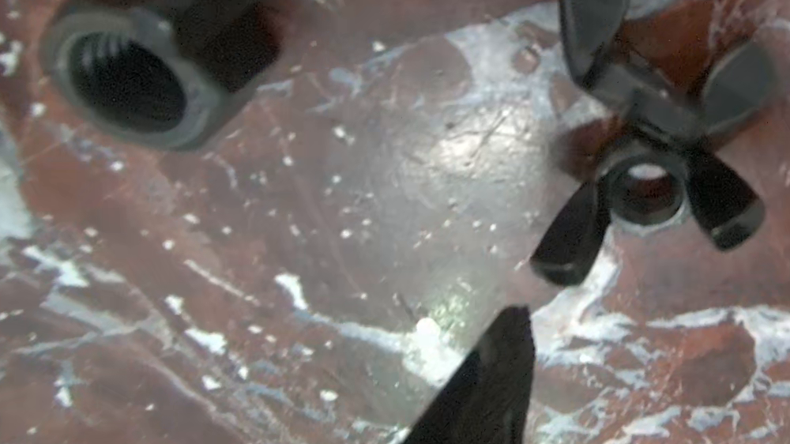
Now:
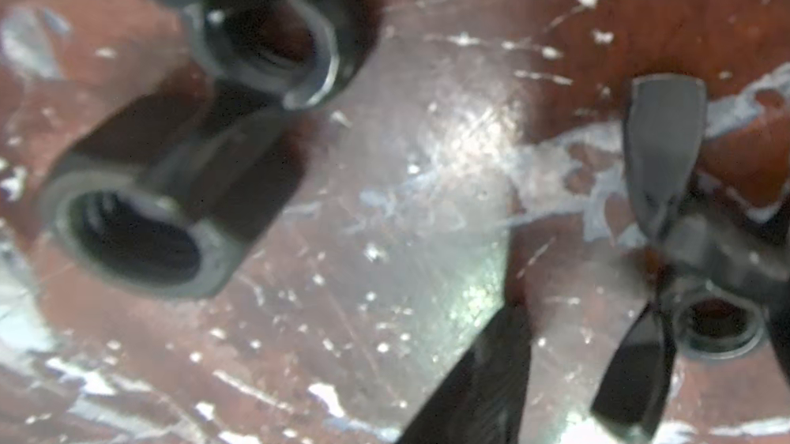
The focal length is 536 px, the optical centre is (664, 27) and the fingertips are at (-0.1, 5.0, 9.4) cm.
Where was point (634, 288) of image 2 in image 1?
[574, 170]
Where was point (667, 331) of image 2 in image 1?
[600, 195]
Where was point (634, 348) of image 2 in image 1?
[570, 208]
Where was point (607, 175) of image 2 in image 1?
[550, 54]
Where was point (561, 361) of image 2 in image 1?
[508, 246]
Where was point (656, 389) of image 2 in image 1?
[588, 233]
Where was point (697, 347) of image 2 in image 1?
[629, 219]
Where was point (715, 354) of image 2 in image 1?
[645, 226]
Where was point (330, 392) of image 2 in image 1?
[295, 282]
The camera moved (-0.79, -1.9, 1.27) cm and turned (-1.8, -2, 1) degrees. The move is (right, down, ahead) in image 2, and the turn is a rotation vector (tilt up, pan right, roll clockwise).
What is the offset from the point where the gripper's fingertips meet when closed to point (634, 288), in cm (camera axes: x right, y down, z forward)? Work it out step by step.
Match in image 1: (574, 170)
Lens distortion: small
Corrected for the turn = (574, 170) rotated by (1.8, 2, -1) degrees = (596, 153)
Disparity in y = 153 - 288 = -135 px
Pixels from centre = 153 - 27 = 126 px
Depth = (focal length * move down - pixels from centre * move ahead) / disparity = (536 * (-1.9) - 126 * 1.27) / (-135) = (-1018.4 - 160.02) / (-135) = -1178.42 / (-135) = 8.7 cm
Right of the camera: about -0.5 cm
Down from the camera: about 4.0 cm
Offset = (right, down, depth) - fingertips = (-0.5, 4.0, 8.7) - (-0.1, 5.0, 9.4) = (-0.4, -1.0, -0.7) cm
Between the fingers? maybe
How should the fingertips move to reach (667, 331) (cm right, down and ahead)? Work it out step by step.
Match in image 1: (600, 195)
Lens distortion: small
Corrected for the turn = (600, 195) rotated by (1.8, 2, -1) degrees = (622, 177)
Disparity in y = 177 - 331 = -154 px
Pixels from centre = 177 - 27 = 150 px
Depth = (focal length * move down - pixels from centre * move ahead) / disparity = (536 * (-1.9) - 150 * 1.27) / (-154) = (-1018.4 - 190.5) / (-154) = -1208.9 / (-154) = 7.9 cm
Right of the camera: about 0.0 cm
Down from the camera: about 4.2 cm
Offset = (right, down, depth) - fingertips = (0.0, 4.2, 7.9) - (-0.1, 5.0, 9.4) = (0.1, -0.8, -1.5) cm
Between the fingers? maybe
